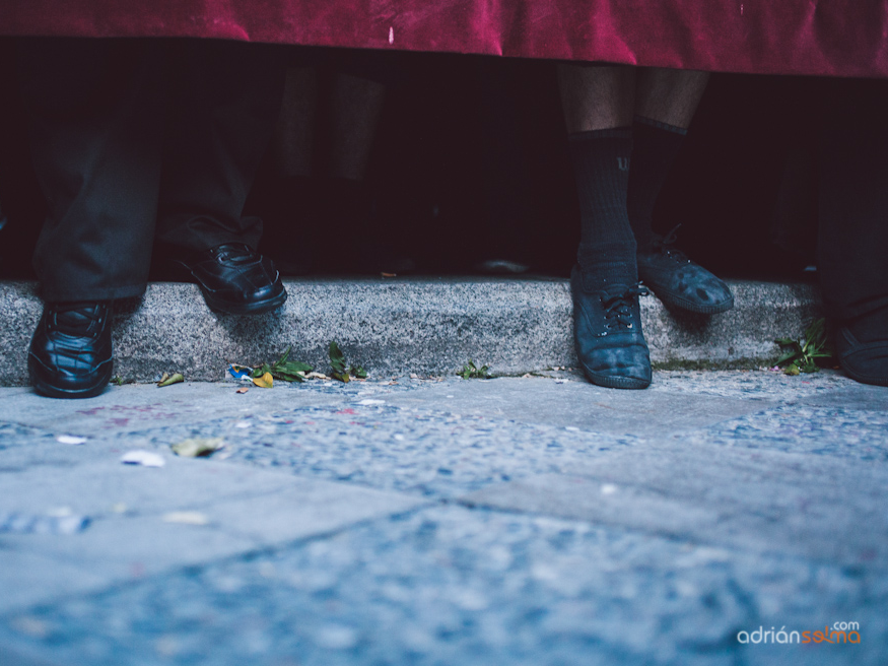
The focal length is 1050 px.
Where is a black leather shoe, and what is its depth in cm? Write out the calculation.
Position in the image: (610, 334)
Endpoints: (576, 266), (627, 388)
Size in the image = sqrt((627 - 576)^2 + (388 - 266)^2) = 132 px
Actual size: about 16.8 cm
Depth = focal length * actual size / size in the image = 1050 * 16.8 / 132 = 133.6 cm
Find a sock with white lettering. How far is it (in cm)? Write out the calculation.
Position in the image: (604, 201)
Endpoints: (600, 130), (608, 282)
Size in the image = sqrt((608 - 600)^2 + (282 - 130)^2) = 152 px
Actual size: about 19.8 cm
Depth = focal length * actual size / size in the image = 1050 * 19.8 / 152 = 136.8 cm
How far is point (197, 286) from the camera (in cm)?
127.4
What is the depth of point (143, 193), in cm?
120.6
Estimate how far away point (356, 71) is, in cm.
159.7
